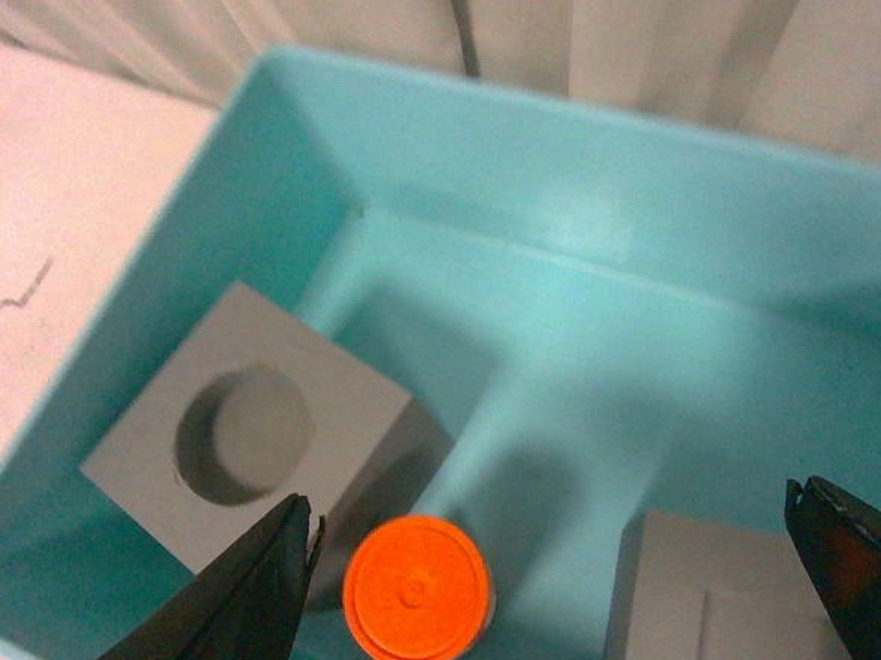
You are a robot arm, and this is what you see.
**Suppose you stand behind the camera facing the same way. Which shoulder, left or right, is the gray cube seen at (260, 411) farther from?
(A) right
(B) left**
(A)

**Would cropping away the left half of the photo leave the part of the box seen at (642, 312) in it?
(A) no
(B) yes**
(B)

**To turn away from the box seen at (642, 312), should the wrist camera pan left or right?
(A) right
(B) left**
(B)

